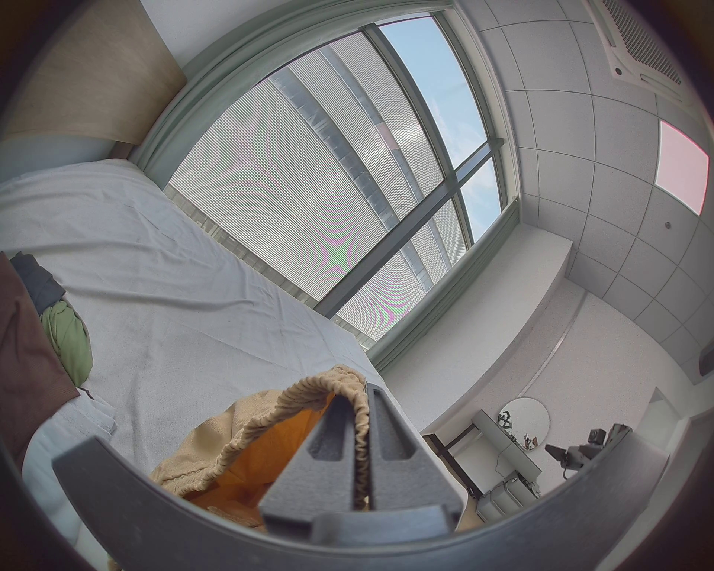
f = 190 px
What's the distance from my viewpoint to the surface at (x=261, y=249)? No need to be exact. Answer in a sentence.
The camera is 1.1 meters from the surface at (x=261, y=249).
What is the depth value of the surface at (x=387, y=191)? No need to be exact. Tell me briefly.
About 1.4 meters.
Can you tell me whether the surface at (x=382, y=334) or the surface at (x=325, y=289) is closer to the camera? Answer in a sentence.
It looks like the surface at (x=325, y=289) is nearer.
Let me know the depth of the surface at (x=288, y=276). No need to be exact. Tell me briefly.
Around 1.3 meters.
Depth ordering question: the surface at (x=513, y=305) in front of the surface at (x=308, y=199) relative to the camera? Yes or no?
No.
